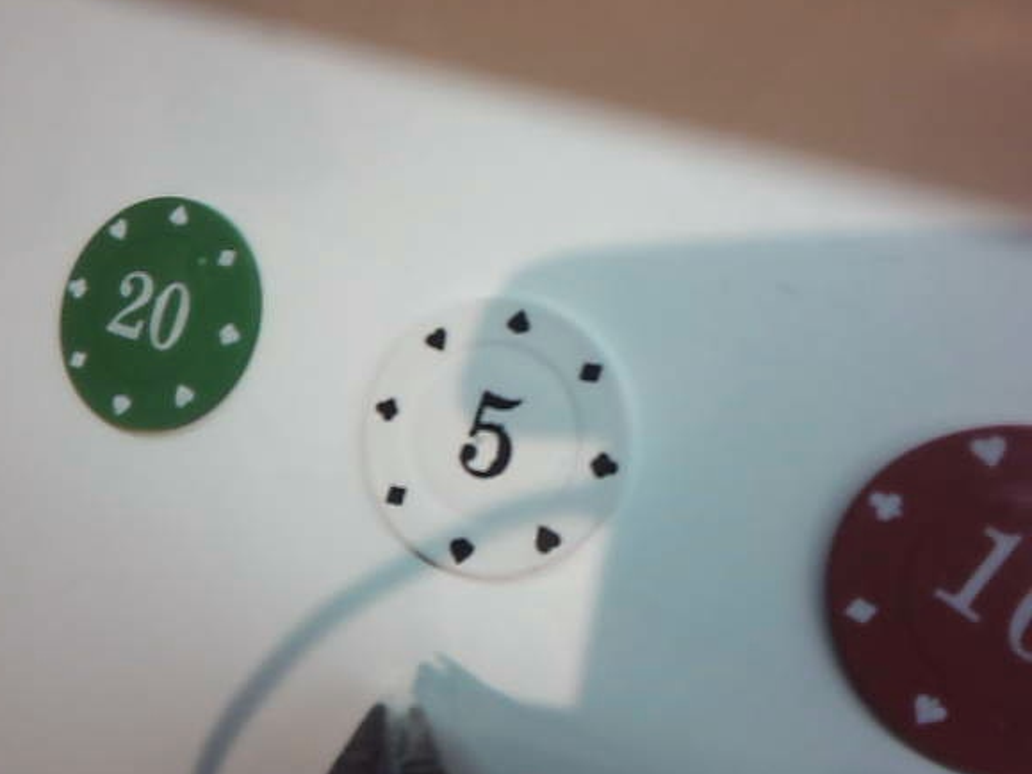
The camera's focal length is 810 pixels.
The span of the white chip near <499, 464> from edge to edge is 38 millimetres.
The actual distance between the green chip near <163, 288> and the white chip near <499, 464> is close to 65 millimetres.
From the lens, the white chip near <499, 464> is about 112 millimetres away.
